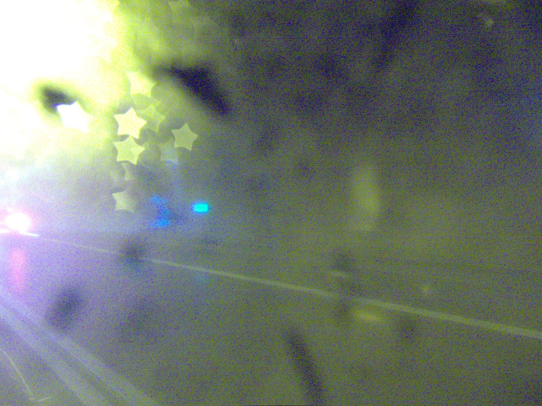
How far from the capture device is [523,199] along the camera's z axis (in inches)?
280

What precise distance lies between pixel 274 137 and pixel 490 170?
6.63 metres

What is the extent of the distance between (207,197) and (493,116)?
35.6 ft

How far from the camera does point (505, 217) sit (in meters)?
7.26

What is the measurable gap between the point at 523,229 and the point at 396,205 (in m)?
2.87

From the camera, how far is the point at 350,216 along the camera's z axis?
992cm

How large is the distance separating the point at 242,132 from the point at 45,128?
9.37 m

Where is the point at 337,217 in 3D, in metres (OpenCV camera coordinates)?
(2.04, 0.44, 10.22)

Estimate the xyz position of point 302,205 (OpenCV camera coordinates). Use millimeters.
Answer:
(1064, 94, 11255)

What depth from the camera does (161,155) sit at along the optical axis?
16.9 m

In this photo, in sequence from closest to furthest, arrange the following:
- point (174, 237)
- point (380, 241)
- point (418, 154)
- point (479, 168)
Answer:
point (479, 168) < point (418, 154) < point (380, 241) < point (174, 237)

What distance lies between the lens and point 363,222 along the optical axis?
379 inches

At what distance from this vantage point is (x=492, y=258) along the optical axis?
7291 mm

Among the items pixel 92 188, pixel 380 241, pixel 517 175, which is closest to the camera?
pixel 517 175

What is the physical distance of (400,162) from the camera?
8.92 m

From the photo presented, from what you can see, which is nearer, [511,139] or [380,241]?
[511,139]

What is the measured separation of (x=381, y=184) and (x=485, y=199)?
2576mm

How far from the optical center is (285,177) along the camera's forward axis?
38.6 ft

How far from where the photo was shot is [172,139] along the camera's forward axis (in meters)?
15.9

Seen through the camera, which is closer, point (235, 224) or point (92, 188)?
point (235, 224)

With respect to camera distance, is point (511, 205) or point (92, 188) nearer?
point (511, 205)

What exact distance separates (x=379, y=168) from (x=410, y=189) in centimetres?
104

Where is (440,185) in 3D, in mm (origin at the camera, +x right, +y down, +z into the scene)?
(4218, -416, 8237)
